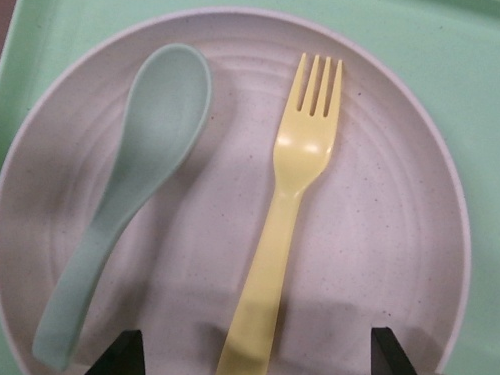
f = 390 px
**Question:** Tell me if the tool tip is pointed at the plate at pixel column 379, row 255 with no more than 30 mm of miss. Return a boolean.
**Answer:** False

**Question:** how far from the spoon at pixel column 171, row 92 are the gripper tips right now
A rough figure will do.
**Answer:** My estimate: 110 mm.

**Question:** From the fingertips, how far forward (along the gripper axis) is the fork at pixel column 306, row 133? A rough figure will do.
**Answer:** About 13 mm along the axis.

**Question:** Up or down from the gripper's aim in the wrist cam: how far to the fork at pixel column 306, row 133? A rough figure will do.
**Answer:** I'd say 85 mm up.

**Question:** The fork at pixel column 306, row 133, left of the hand or right of it?
**Answer:** Right!

**Question:** Along the approach direction, how far is the plate at pixel column 379, row 255 past the fingertips? A rough figure will do.
**Answer:** That'd be 11 mm.

